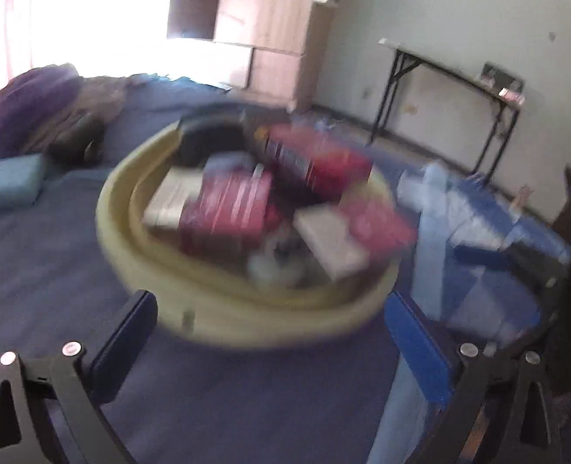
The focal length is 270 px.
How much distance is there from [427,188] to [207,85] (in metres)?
1.67

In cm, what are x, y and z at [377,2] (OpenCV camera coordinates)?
(65.4, -152.1, 123.9)

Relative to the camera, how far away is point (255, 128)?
22.7cm

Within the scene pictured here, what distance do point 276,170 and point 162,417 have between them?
0.654 ft

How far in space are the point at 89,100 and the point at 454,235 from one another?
0.49m

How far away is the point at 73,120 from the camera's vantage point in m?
0.23

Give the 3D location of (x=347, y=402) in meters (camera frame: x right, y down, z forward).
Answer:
(0.041, 0.109, 0.144)

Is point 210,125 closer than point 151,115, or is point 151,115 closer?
point 210,125

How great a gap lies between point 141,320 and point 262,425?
0.10m

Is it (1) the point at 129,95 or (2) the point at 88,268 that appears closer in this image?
(2) the point at 88,268

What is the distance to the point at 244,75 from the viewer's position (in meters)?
1.56

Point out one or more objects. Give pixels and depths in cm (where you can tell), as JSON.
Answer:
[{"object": "black-legged table", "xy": [447, 76]}, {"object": "wardrobe", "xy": [272, 14], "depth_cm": 124.0}, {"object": "dark round sponge", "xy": [211, 137], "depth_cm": 21.8}, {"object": "light blue power bank", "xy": [8, 185]}, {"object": "yellow basin", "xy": [185, 311], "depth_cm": 13.5}]

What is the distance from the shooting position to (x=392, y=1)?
1.19 m

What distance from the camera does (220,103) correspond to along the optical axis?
0.40 m

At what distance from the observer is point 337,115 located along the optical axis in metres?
1.83

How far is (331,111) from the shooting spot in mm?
1841

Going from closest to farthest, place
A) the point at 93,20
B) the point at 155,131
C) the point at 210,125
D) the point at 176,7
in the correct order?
the point at 210,125
the point at 155,131
the point at 93,20
the point at 176,7

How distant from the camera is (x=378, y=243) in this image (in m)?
0.17
